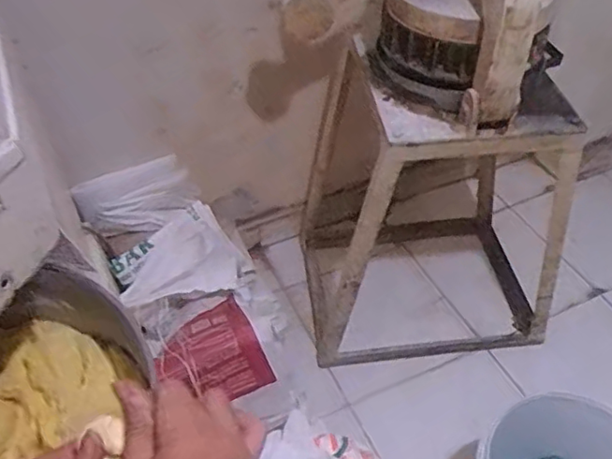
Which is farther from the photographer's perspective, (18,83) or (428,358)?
(428,358)

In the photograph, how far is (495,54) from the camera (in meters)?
0.947

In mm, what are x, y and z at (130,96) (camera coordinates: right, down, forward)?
(-369, -280, 1257)

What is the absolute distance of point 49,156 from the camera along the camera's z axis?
4.525 feet

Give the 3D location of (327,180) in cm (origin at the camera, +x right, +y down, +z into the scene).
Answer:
(6.3, -14.6, 177.7)

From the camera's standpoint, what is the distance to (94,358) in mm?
786

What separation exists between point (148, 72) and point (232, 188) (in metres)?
0.520

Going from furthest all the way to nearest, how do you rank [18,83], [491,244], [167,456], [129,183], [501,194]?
[501,194] → [491,244] → [129,183] → [18,83] → [167,456]

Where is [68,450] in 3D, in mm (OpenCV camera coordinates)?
(-142, 132, 358)

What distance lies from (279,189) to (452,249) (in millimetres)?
564

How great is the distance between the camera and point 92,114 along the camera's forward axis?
50.29 inches

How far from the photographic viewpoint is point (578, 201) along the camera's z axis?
2.049m

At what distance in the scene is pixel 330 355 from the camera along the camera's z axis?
1.525m

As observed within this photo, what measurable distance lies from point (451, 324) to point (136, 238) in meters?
0.930

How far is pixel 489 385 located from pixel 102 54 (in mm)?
1163

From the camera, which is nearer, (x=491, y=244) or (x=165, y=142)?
(x=165, y=142)

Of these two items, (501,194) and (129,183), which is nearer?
(129,183)

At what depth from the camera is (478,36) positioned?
99.0 cm

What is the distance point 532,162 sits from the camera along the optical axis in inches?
86.69

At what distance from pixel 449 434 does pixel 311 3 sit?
1.044 m

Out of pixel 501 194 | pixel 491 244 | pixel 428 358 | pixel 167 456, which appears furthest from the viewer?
pixel 501 194

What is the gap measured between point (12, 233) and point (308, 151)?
1.245m

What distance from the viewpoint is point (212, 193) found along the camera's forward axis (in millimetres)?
1643
